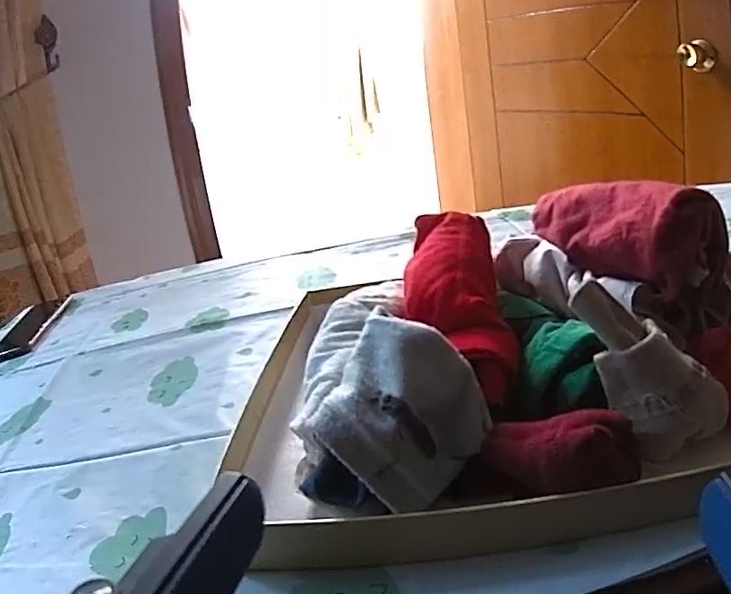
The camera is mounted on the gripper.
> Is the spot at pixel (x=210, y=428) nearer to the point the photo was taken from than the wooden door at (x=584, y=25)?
yes
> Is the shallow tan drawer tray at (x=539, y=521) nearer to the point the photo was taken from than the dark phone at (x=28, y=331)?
yes
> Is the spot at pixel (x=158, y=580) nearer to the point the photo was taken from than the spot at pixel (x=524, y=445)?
yes
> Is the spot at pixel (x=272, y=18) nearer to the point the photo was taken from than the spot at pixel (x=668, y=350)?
no
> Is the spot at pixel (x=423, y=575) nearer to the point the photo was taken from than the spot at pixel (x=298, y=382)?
yes
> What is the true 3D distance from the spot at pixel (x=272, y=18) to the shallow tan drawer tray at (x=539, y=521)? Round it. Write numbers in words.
two hundred forty-nine centimetres
